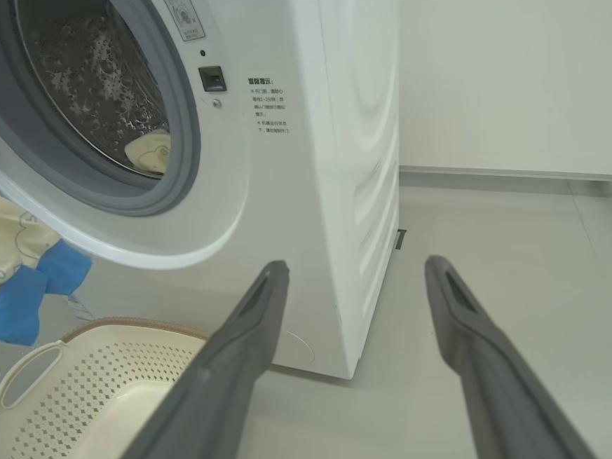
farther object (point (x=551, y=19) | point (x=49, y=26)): point (x=551, y=19)
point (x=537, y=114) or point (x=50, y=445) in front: point (x=50, y=445)
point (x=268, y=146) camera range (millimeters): 319
